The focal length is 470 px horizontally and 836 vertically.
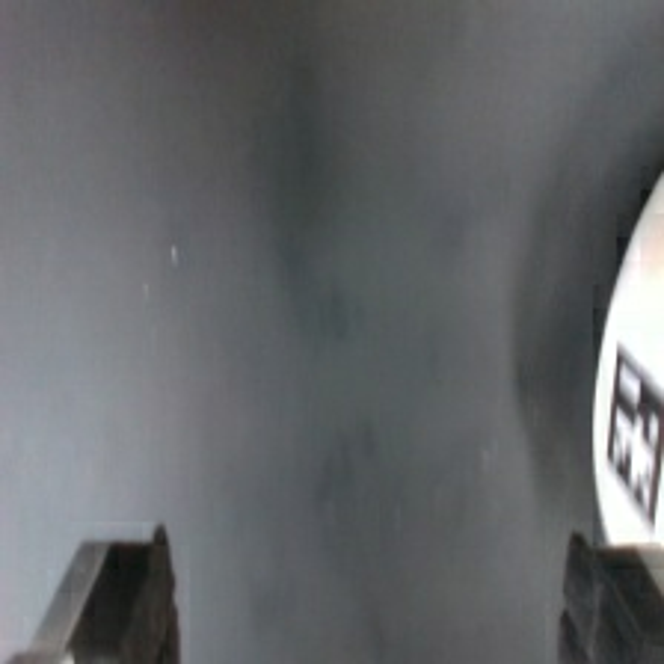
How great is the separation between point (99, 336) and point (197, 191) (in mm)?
36

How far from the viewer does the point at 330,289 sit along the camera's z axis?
130 mm

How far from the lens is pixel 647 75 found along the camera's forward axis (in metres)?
0.125

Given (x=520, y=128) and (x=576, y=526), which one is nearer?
(x=520, y=128)

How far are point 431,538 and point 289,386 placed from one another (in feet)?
0.173

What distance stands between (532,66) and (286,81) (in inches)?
2.52

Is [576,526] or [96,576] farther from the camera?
[576,526]

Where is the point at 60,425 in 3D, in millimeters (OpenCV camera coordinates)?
(-77, 16, 131)

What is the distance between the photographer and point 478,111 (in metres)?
0.124

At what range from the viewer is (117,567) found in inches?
2.94

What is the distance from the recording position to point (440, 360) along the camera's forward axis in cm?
13.6

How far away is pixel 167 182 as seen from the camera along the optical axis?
4.78 inches

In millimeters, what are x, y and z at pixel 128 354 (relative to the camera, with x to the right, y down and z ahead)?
(-57, 4, 129)

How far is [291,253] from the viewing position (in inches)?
5.00

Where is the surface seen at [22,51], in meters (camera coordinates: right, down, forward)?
(-0.076, -0.037, 0.113)

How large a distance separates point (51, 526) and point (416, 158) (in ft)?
0.392

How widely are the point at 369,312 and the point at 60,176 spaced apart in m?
0.082

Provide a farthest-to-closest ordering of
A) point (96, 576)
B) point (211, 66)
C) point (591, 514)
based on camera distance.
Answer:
point (591, 514) > point (211, 66) > point (96, 576)

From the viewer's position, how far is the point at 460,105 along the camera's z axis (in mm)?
123

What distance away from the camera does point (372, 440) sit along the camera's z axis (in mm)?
139

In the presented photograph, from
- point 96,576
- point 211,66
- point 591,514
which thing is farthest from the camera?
point 591,514

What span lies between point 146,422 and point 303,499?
0.153 feet
